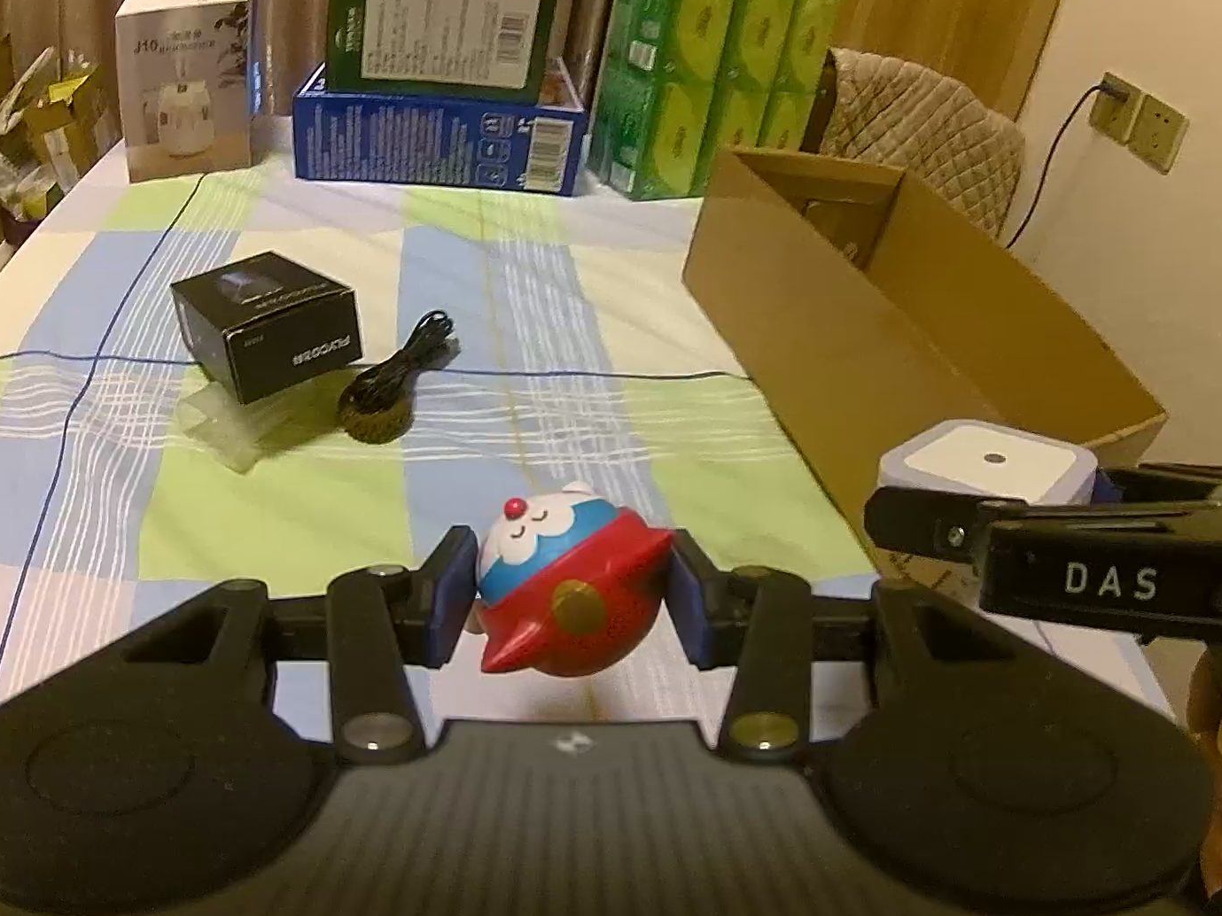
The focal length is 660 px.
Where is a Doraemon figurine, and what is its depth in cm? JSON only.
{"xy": [569, 566], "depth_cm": 13.1}
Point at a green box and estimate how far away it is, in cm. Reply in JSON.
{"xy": [421, 19], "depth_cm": 50.7}
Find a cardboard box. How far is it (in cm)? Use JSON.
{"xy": [874, 314], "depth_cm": 34.0}
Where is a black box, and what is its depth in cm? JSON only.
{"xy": [263, 322], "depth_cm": 31.2}
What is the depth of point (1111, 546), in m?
0.089
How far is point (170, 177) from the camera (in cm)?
55.6
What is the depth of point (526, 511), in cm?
14.4
